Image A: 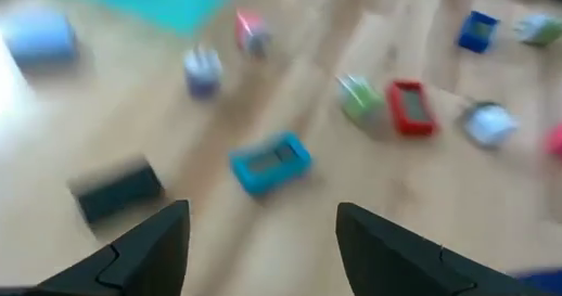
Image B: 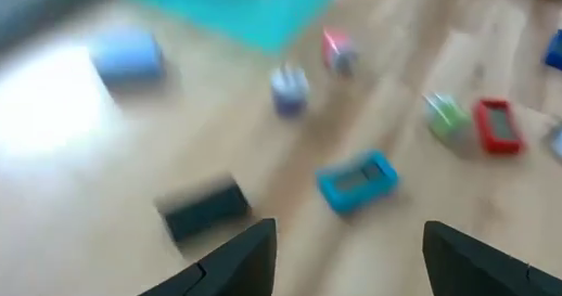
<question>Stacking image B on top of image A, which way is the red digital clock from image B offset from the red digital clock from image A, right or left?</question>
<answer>right</answer>
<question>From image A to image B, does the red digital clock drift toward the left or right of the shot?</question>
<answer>right</answer>
